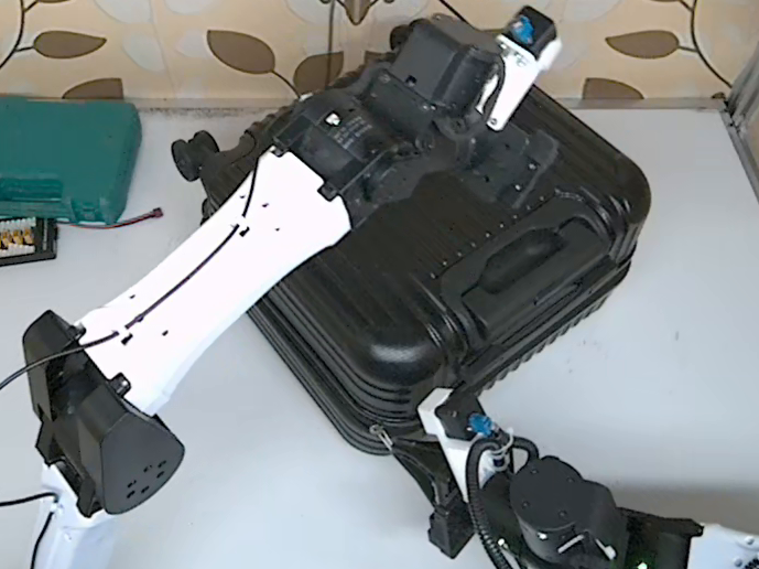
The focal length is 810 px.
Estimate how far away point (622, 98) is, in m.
1.27
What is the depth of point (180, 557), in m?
0.91
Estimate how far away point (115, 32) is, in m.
1.18
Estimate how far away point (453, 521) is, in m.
0.69
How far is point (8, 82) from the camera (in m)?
1.24
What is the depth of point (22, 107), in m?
1.18
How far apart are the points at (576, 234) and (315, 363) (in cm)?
30.0
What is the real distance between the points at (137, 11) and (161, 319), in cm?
74.8
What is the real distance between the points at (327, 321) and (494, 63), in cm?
32.5
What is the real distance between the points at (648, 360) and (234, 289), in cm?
66.1
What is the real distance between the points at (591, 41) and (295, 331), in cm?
64.1
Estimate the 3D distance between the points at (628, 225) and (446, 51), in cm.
41.9
